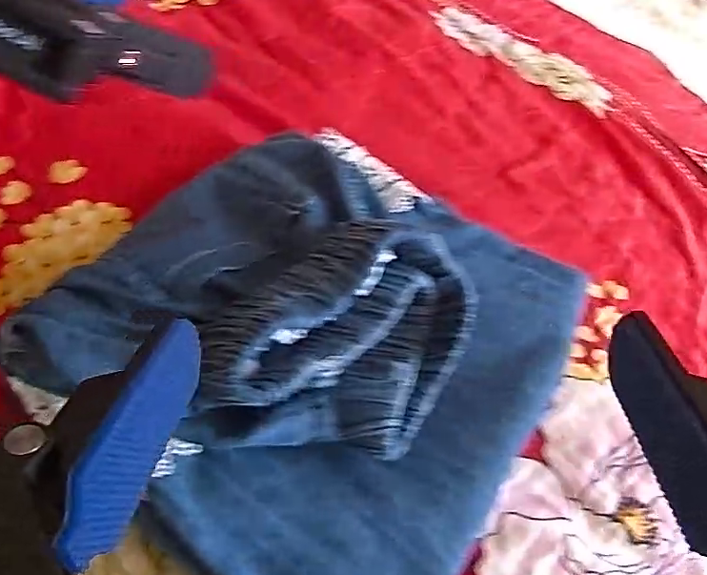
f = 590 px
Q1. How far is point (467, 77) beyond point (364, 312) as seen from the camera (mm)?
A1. Roughly 238 mm.

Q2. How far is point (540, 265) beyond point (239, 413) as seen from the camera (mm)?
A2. Roughly 92 mm.

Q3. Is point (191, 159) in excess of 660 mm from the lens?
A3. nope

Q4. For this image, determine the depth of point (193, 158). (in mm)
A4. Close to 326 mm.

